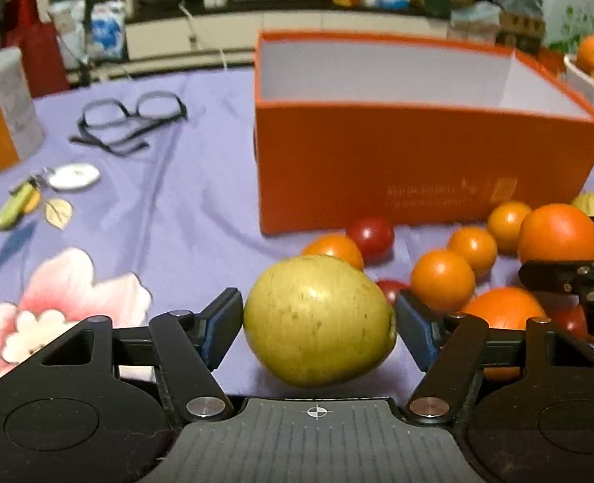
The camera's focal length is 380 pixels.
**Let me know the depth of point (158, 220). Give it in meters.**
0.285

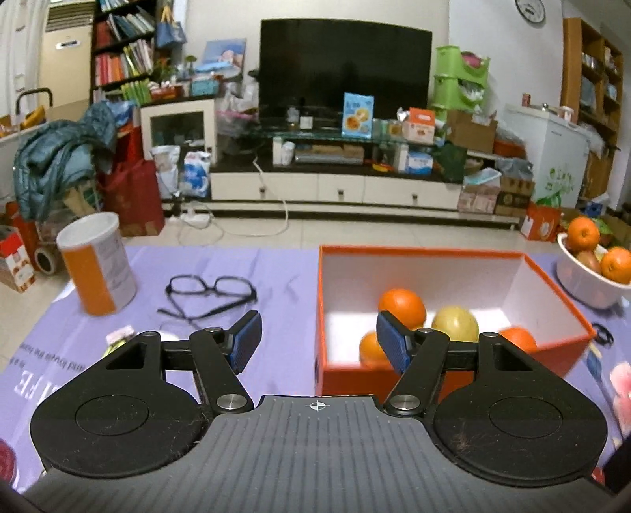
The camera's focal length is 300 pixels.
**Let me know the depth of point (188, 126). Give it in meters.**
1.484

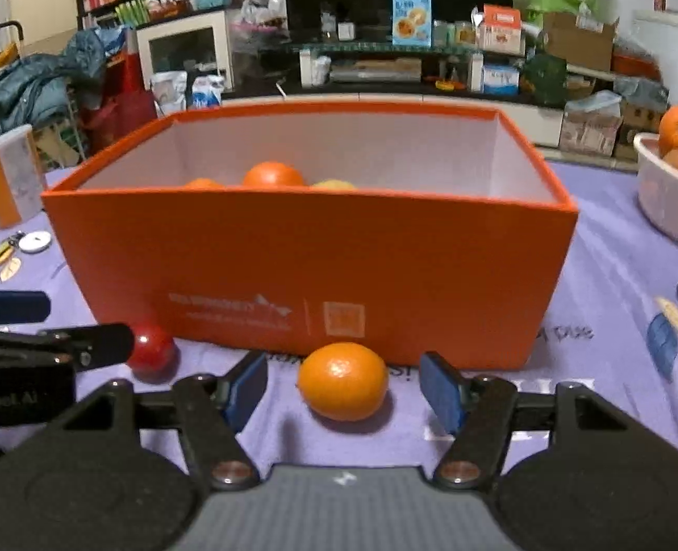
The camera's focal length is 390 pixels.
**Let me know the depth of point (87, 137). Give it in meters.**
1.242

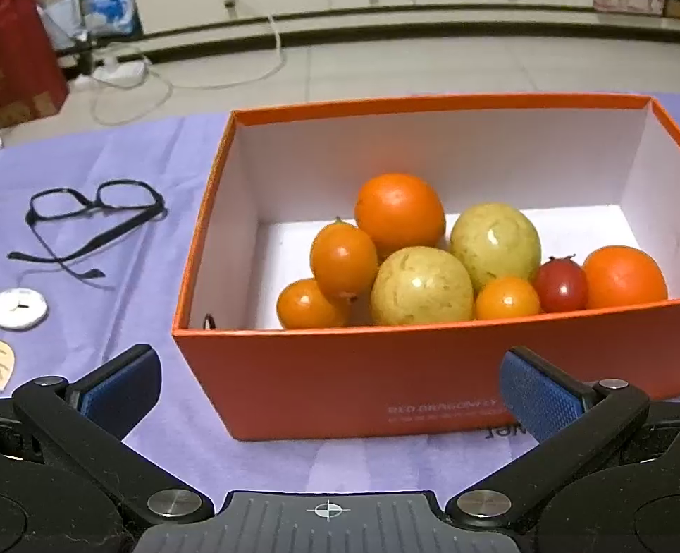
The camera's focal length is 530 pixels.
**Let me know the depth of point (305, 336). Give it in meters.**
0.200

